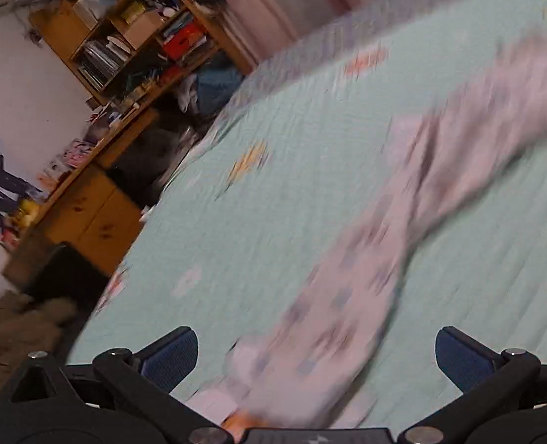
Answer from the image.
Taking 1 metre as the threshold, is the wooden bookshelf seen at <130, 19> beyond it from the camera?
Yep.
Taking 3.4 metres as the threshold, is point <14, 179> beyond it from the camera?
Nope.
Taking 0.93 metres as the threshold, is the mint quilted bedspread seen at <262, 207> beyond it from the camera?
Nope.
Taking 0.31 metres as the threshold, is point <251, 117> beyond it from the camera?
Yep.
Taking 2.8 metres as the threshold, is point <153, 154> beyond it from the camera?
Nope.
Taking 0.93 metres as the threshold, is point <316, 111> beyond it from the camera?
Nope.
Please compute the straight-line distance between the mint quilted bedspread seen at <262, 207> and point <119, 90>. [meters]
2.14 metres.
